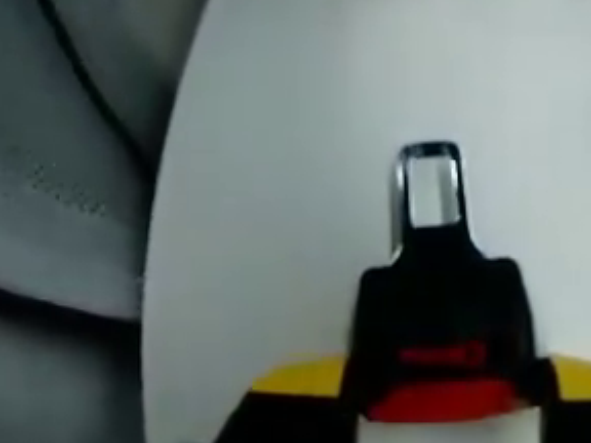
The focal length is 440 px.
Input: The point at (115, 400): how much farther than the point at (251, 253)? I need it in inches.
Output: 1.0
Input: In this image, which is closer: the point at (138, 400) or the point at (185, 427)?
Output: point at (185, 427)
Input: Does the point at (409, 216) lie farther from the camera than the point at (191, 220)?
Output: no
